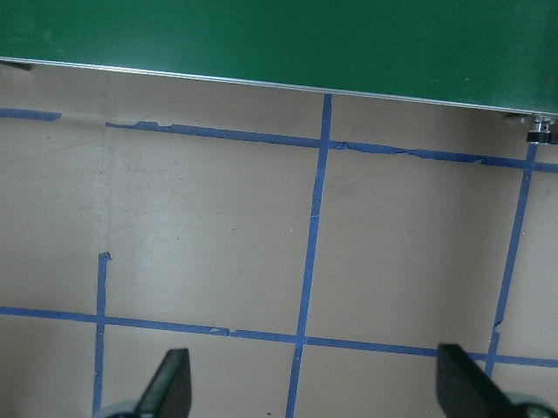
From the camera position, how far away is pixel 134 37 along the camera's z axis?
1.233 ft

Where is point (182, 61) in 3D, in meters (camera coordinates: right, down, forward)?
(-0.094, -0.139, 0.380)

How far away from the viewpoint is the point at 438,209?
1.560 feet

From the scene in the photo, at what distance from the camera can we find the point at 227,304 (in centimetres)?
49.3

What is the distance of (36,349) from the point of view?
1.652 ft

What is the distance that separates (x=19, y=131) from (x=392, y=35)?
0.422m

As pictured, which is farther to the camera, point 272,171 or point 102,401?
point 102,401

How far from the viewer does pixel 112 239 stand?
1.581ft

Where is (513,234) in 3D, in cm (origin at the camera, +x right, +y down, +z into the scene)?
(27.6, 3.1, 48.0)

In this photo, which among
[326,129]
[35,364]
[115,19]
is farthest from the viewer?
[35,364]

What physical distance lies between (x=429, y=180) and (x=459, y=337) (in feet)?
0.658

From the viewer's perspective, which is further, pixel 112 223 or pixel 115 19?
pixel 112 223

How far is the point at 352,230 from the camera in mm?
479

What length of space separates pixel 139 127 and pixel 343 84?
238 millimetres

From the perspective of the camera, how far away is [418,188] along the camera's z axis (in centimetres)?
47.2

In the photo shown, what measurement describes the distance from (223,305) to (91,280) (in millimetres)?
164

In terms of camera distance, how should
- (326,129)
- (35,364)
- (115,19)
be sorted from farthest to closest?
(35,364) > (326,129) > (115,19)

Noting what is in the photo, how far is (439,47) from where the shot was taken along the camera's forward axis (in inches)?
15.01

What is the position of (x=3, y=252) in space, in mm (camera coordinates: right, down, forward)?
(-338, 53, 485)

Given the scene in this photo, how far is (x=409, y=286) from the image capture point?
1.606 feet

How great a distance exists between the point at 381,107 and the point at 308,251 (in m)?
0.187

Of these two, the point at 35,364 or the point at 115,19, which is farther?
the point at 35,364

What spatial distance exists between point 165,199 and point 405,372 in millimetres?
365
